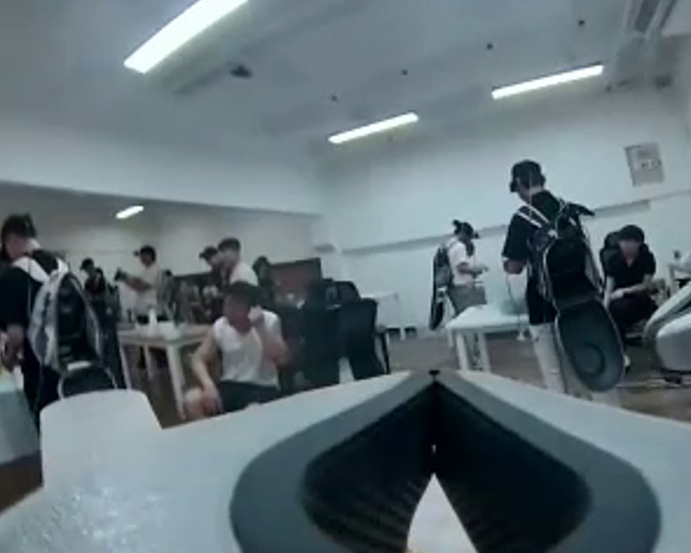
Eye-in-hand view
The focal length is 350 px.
(1) dist the surface at (654, 326) to the surface at (673, 99) in meters?
Solution: 5.71
(2) If I'm looking through this camera, how far away is the surface at (343, 193) in meters?
Solution: 5.85
(3) Find the depth of the surface at (305, 263). (in meters)
Solution: 6.37
(4) Is the surface at (418, 179) farther from the camera than the surface at (654, 326)? Yes or no?
Solution: Yes.
(5) Measure how far the surface at (179, 139) and the surface at (642, 392) are from each other. (in meters)
Solution: 5.11
(6) which one closer to camera, the surface at (673, 99) or the surface at (642, 392)?
Solution: surface at (642, 392)
(7) What is the Euclidean distance between the surface at (418, 179) and the surface at (305, 263) in meters?
Solution: 2.48
